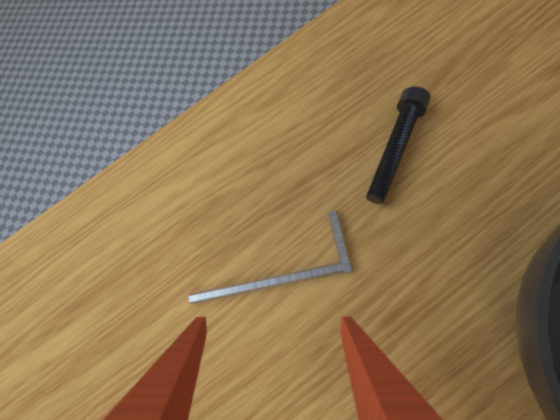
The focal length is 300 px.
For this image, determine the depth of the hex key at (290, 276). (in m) 0.153
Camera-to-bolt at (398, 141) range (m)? 0.157
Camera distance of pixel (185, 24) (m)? 1.155
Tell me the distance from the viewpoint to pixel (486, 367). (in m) 0.135
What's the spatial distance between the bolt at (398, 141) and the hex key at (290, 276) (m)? 0.090
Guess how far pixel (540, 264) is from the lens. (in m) 0.102
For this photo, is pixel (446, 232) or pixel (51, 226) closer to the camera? pixel (446, 232)
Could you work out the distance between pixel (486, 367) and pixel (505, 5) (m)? 0.205
